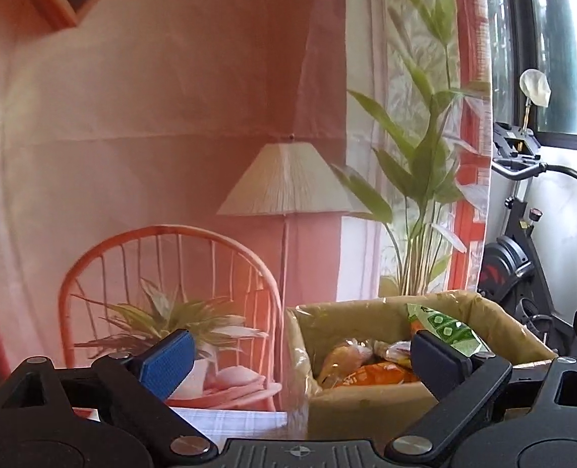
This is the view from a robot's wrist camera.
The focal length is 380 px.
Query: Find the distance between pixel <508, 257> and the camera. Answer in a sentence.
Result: The distance from the camera to pixel <508, 257> is 135.2 centimeters.
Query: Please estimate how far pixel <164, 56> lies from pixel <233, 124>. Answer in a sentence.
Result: The distance separating pixel <164, 56> and pixel <233, 124> is roughly 15.6 centimeters.
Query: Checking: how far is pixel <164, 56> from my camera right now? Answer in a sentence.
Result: The range from the camera to pixel <164, 56> is 50.6 centimeters.
